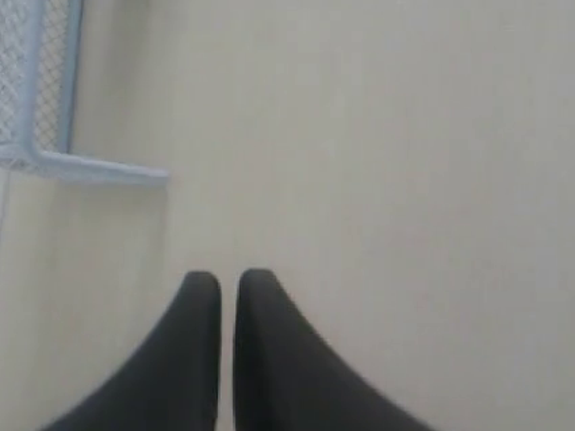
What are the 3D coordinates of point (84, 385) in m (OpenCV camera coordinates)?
(-0.134, 0.113, 0.441)

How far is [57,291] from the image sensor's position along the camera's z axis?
45.6 centimetres

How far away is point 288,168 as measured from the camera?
384 millimetres

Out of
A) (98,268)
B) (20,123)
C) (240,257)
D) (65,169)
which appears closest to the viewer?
(20,123)

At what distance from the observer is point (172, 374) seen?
3.15 inches

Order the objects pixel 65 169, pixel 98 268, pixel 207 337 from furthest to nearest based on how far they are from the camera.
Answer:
1. pixel 98 268
2. pixel 65 169
3. pixel 207 337

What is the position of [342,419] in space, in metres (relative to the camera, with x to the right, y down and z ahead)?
(0.006, 0.021, 0.072)

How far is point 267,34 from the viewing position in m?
0.393

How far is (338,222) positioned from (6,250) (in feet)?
0.854

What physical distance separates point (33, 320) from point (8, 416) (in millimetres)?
70

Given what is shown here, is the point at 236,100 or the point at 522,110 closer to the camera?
the point at 522,110

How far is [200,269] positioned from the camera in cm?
40.7

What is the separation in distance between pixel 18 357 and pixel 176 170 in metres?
0.184

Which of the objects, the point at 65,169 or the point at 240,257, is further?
the point at 240,257

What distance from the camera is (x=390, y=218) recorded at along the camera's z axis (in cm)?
35.8

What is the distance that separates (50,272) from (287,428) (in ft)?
1.394

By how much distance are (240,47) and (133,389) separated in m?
0.347

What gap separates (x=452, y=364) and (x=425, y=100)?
133 mm

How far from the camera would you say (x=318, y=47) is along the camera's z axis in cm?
37.8

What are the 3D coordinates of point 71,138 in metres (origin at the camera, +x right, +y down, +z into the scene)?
(-0.153, -0.054, 0.457)

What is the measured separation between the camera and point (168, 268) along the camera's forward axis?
417mm

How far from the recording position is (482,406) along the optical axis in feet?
1.105
